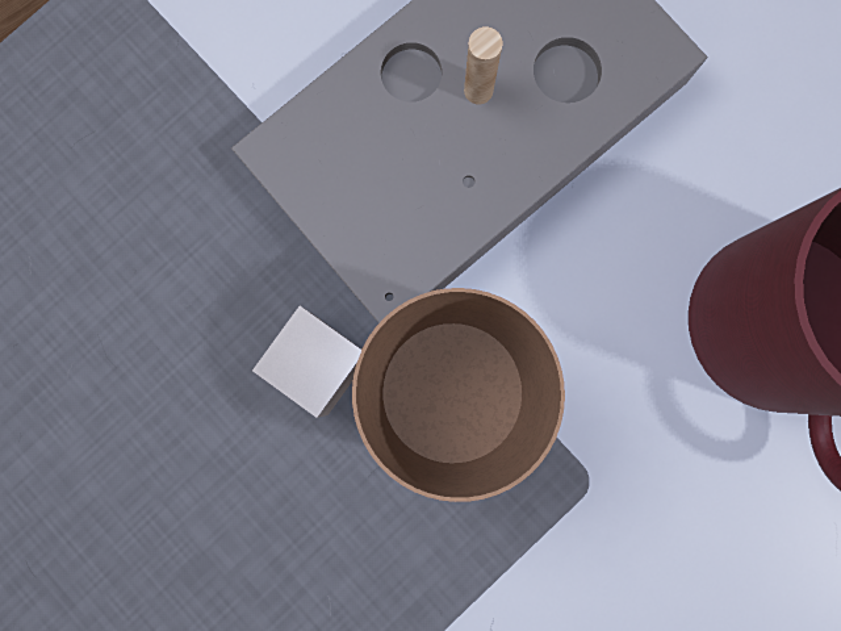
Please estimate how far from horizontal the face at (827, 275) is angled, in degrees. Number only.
0
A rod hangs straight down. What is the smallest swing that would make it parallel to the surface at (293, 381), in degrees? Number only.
90
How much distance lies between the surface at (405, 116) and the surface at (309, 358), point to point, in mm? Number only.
123
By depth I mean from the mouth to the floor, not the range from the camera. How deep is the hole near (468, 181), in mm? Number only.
3
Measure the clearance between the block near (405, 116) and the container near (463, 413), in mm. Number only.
5
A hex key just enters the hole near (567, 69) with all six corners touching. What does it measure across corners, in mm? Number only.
32
